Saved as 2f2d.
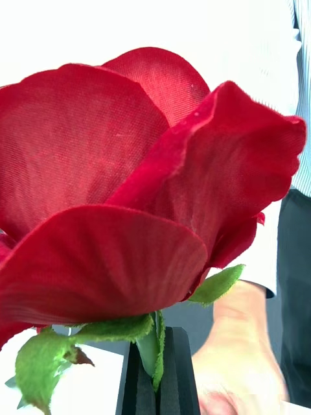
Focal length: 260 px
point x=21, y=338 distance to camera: 63.1cm.
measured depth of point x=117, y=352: 55.5cm.
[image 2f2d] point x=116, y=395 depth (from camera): 46.3cm.
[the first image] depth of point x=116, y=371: 50.5cm.
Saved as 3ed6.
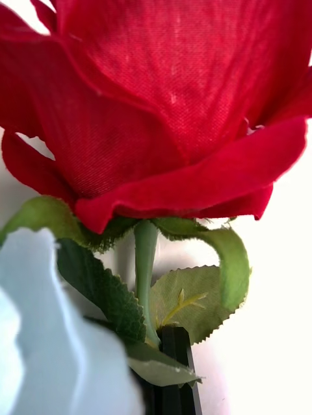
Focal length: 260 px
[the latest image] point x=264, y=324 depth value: 10.9cm.
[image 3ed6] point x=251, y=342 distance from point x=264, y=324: 1.0cm.
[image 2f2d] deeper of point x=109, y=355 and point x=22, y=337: Point x=22, y=337.
